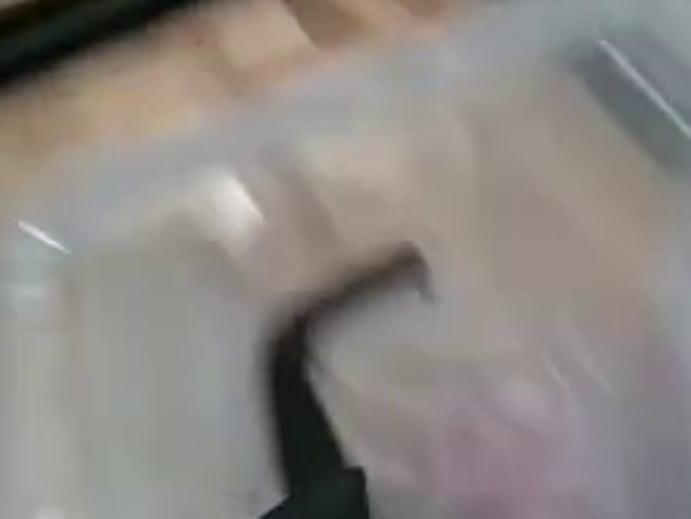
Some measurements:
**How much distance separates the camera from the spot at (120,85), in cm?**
62.2 centimeters, roughly.

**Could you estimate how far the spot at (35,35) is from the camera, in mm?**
About 665 millimeters from the camera.

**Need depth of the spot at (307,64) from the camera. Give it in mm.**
578 millimeters, roughly.

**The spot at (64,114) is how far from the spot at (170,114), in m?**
It's about 0.075 meters.

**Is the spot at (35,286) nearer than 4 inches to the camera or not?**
No

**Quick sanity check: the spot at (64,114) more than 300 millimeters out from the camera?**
Yes

